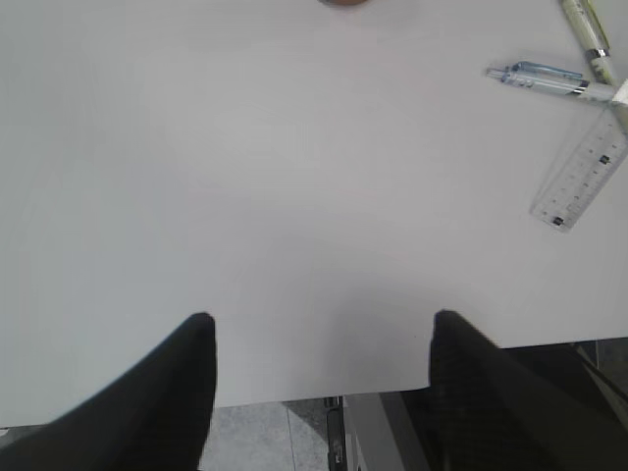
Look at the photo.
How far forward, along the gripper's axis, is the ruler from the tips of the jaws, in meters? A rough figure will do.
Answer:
Approx. 0.22 m
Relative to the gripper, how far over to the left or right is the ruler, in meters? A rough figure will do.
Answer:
Right by 0.19 m
